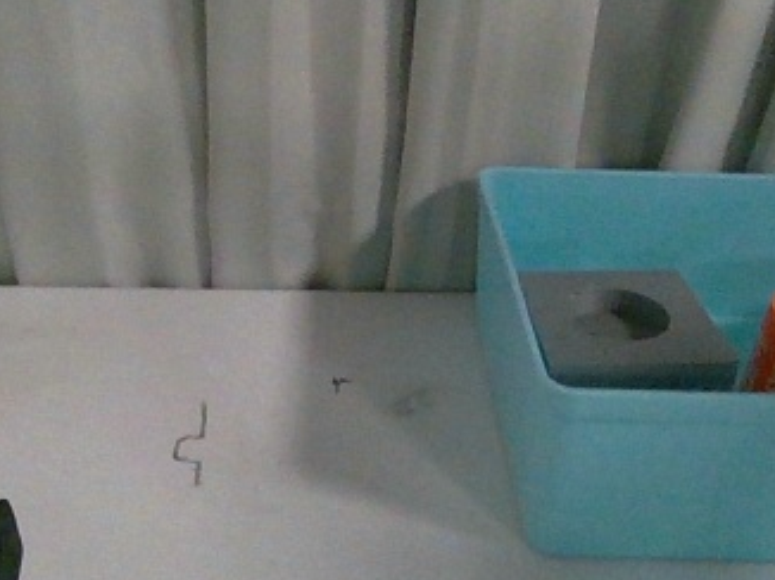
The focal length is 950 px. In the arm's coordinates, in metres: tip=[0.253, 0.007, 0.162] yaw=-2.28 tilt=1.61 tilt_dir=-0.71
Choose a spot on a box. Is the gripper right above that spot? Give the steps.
Box: pixel (683, 476)
Spot straight below the gripper: below the picture
Gap right in the picture ≈ 0.165 m
Gap up in the picture ≈ 0.253 m
Picture right, in the arm's axes = (cos(yaw), sin(yaw)) = (cos(-2.28), sin(-2.28)) = (-0.651, -0.759)
Picture up, in the arm's axes = (-sin(yaw), cos(yaw)) = (0.759, -0.651)
Move = gap right · picture right + gap up · picture up = 0.165 · (-0.651, -0.759) + 0.253 · (0.759, -0.651) = (0.085, -0.290) m
Target = tip + move = (0.253, 0.007) + (0.085, -0.290) = (0.338, -0.283) m
Length of the move = √(0.085² + (-0.290)²) = 0.302 m
Lined up (within 0.02 m)? 0.302 ≥ 0.02, so no
